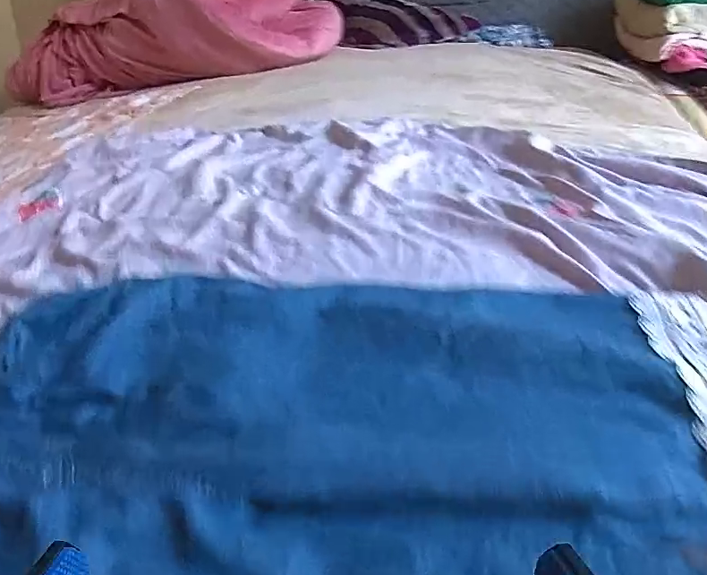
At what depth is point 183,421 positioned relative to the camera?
0.817ft

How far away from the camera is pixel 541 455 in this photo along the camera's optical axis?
226 mm

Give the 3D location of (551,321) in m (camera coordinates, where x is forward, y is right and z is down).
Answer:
(0.320, 0.121, 0.017)

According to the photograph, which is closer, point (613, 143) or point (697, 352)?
point (697, 352)

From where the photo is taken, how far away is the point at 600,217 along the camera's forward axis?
45.7 cm

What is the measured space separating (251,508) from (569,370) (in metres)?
0.188

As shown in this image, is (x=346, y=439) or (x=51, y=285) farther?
(x=51, y=285)

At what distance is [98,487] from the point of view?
0.699 feet

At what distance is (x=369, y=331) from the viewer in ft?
1.048

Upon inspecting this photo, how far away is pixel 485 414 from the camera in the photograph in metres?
0.261

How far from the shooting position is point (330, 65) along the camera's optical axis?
126.6 centimetres

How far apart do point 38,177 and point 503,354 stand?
2.178 feet

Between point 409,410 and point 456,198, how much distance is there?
0.279m

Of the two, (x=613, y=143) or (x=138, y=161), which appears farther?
(x=613, y=143)

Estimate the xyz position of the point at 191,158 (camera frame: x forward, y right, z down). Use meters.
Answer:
(0.646, -0.195, -0.164)

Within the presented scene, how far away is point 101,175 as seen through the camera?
62.4cm

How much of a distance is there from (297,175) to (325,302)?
0.250 meters
